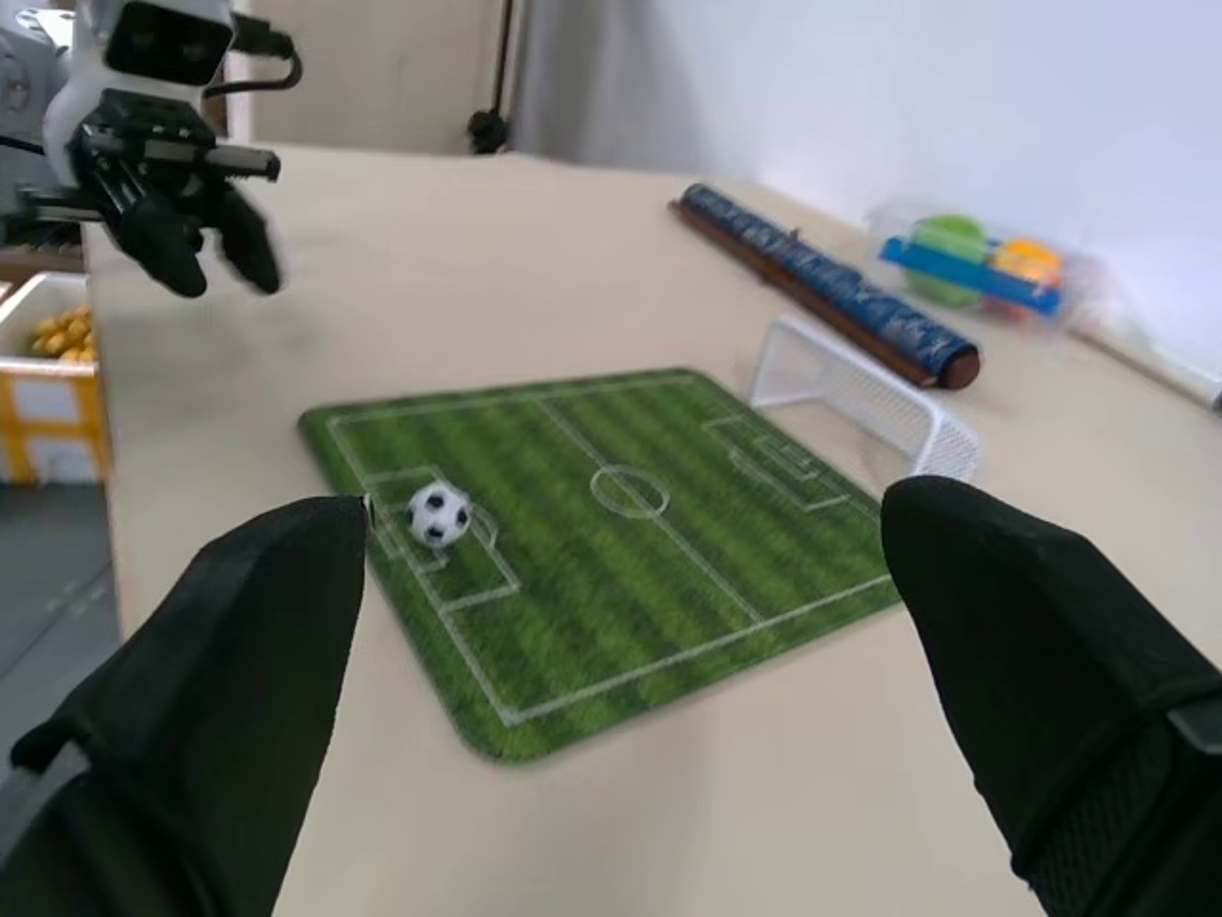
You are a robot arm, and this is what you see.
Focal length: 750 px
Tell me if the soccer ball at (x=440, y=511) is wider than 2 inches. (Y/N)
N
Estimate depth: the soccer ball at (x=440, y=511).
11.0 inches
